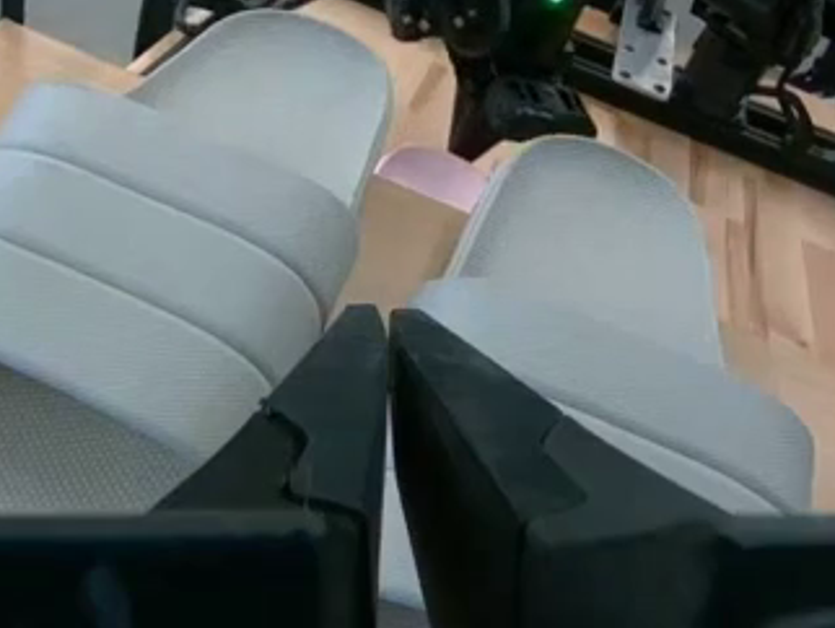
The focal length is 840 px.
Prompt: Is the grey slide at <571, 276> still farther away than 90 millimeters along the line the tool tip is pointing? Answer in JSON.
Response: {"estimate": true}

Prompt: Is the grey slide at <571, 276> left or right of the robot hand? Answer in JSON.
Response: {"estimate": "right"}

